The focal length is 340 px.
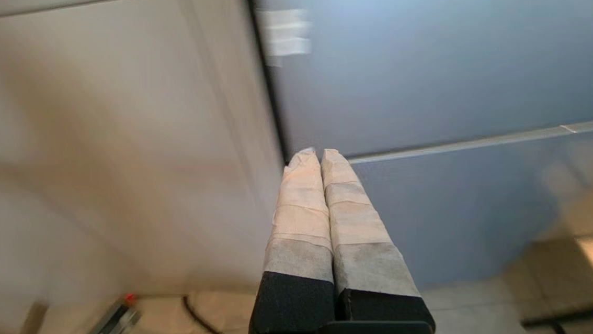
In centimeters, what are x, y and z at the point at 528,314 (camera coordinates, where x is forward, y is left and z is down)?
(114.2, -77.1, 49.2)

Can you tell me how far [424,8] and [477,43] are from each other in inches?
3.69

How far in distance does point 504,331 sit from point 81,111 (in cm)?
133.2

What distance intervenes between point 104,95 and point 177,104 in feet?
0.357

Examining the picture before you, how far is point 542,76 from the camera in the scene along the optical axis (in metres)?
0.474

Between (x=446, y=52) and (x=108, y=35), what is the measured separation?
1.448ft

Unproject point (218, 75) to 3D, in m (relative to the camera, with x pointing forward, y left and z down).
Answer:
(0.518, 0.121, -0.139)

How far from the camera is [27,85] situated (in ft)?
1.641

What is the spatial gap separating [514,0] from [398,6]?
0.132 meters

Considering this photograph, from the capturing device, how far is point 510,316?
1.141 metres

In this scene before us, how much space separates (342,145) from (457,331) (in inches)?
36.86

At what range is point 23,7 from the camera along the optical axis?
42.4 cm

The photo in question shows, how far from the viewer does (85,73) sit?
0.493 meters

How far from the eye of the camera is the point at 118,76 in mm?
502

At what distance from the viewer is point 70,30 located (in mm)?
444

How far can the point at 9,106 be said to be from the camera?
526mm

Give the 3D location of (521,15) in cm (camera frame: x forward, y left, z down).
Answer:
(39.7, -25.6, -17.3)

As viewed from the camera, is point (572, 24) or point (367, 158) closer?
point (572, 24)

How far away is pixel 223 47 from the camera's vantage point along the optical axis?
0.483 metres
